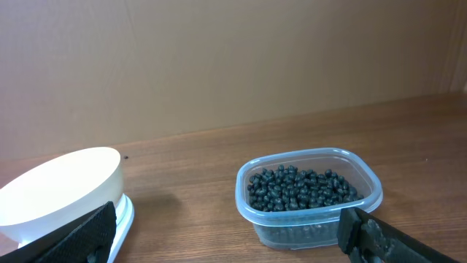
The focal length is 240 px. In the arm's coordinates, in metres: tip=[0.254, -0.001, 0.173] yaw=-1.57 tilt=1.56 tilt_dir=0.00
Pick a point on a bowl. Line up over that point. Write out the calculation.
Bowl: pixel (299, 229)
Where the gripper would land: below the picture
Error right in the picture ≈ 0.048 m
Error up in the picture ≈ 0.112 m
Picture right, in the arm's axes = (cos(yaw), sin(yaw)) = (cos(-1.57), sin(-1.57)) = (0.001, -1.000)
Picture up, in the arm's axes = (-sin(yaw), cos(yaw)) = (1.000, 0.001)
Move = error right · picture right + error up · picture up = 0.048 · (0.001, -1.000) + 0.112 · (1.000, 0.001) = (0.112, -0.048) m
Target = tip + move = (0.254, -0.001) + (0.112, -0.048) = (0.366, -0.049) m
Length of the move = √(0.112² + (-0.048)²) = 0.122 m
Lined up to begin with (within 0.02 m)? 0.122 ≥ 0.02, so no
